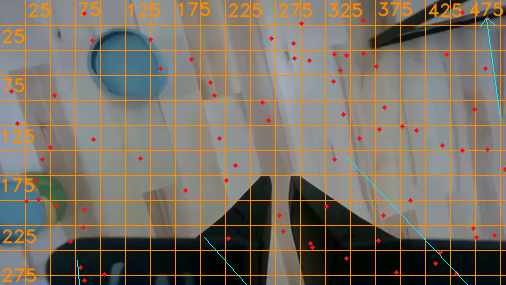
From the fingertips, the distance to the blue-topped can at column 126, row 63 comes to 21.2 centimeters.
